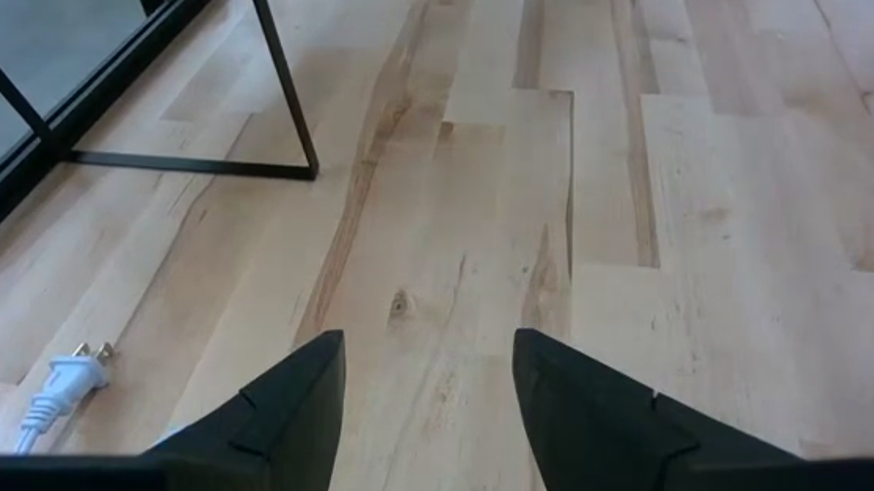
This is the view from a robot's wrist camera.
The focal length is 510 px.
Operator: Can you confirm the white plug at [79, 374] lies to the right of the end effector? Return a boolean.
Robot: false
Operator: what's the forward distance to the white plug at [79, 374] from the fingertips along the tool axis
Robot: ~104mm
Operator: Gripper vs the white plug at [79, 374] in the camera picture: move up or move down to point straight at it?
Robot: down
